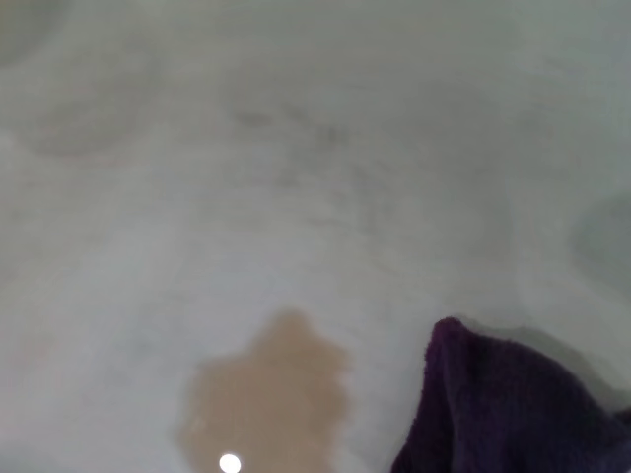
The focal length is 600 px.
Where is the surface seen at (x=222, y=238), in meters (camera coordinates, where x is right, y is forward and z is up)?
(-0.039, 0.231, 0.000)

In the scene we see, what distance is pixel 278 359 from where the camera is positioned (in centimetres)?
22.5

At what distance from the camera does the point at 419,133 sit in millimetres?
227

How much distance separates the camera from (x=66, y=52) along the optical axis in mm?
247

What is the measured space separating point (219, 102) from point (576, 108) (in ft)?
0.445

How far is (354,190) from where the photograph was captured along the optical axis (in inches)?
8.94

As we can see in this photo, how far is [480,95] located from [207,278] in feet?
0.411

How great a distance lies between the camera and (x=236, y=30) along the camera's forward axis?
0.233 meters

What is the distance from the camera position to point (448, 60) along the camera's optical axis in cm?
22.9

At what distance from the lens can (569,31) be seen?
22.6 centimetres

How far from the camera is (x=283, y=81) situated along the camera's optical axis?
9.27 inches

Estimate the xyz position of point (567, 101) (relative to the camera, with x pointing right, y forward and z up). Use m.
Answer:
(0.091, 0.223, 0.050)

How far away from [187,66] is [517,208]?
14.0 centimetres

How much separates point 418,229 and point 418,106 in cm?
4.7

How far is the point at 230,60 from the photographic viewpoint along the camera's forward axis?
0.784 feet

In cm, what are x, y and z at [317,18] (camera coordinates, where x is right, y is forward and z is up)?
(-0.2, 23.1, 8.5)

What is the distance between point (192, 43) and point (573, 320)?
179mm
